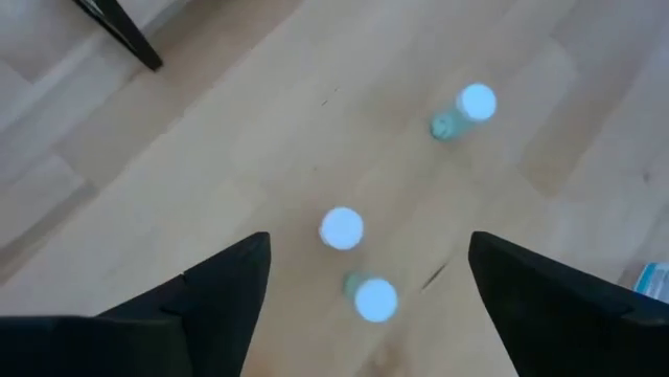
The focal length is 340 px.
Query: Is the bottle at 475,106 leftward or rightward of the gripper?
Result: right
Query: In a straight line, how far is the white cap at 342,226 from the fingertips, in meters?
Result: 0.103
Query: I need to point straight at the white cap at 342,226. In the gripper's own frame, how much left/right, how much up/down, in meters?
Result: left 0.007, down 0.038
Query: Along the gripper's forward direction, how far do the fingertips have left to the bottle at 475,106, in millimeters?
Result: 147
